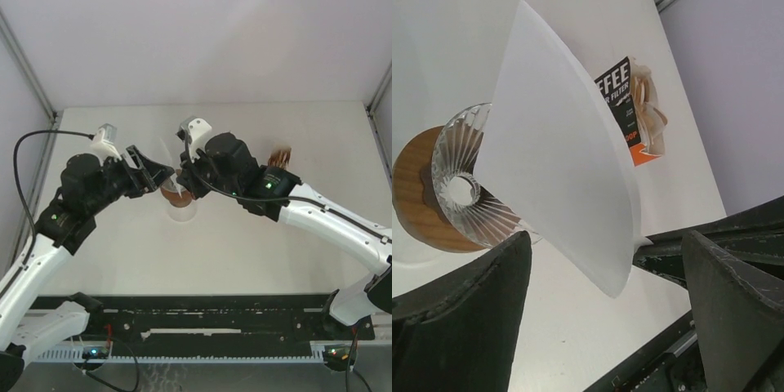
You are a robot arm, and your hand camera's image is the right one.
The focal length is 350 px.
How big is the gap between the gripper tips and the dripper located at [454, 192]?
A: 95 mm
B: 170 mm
B
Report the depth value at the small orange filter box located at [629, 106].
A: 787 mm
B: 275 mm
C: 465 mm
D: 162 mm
C
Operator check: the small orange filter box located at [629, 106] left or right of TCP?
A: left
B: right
B
